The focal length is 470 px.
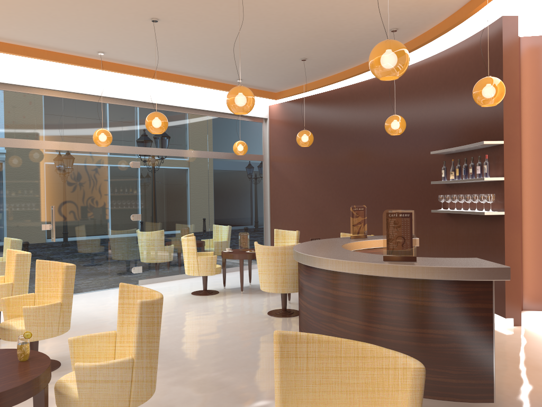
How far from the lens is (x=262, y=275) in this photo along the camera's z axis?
6.42 m

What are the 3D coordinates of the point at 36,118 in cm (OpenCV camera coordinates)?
(-387, -141, 776)

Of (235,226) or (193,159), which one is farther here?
(235,226)

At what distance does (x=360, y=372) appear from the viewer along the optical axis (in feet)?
6.64

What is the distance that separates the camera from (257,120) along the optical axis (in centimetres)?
1091

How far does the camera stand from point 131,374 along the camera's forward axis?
2.83m

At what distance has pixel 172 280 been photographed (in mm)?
9430

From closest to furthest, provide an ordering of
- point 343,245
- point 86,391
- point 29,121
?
1. point 86,391
2. point 343,245
3. point 29,121

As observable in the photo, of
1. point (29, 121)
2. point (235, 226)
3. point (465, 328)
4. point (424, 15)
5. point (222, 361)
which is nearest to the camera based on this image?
point (465, 328)

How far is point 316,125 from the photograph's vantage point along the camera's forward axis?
389 inches

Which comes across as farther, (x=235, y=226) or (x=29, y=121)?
(x=235, y=226)

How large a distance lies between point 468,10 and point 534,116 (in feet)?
5.98

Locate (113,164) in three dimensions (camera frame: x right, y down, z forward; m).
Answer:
(-2.90, -0.71, 8.62)

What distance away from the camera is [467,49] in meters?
6.54

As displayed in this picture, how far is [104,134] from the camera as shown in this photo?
742 centimetres

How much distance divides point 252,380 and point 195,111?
676 centimetres

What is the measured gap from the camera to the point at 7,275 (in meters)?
6.07

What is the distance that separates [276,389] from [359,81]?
795cm

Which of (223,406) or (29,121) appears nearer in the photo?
(223,406)

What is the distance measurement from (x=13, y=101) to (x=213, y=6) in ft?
12.8

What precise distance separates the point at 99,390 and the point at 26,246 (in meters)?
5.77

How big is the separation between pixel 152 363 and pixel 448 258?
8.01 ft

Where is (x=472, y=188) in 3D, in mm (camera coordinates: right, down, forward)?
(2781, -200, 6463)
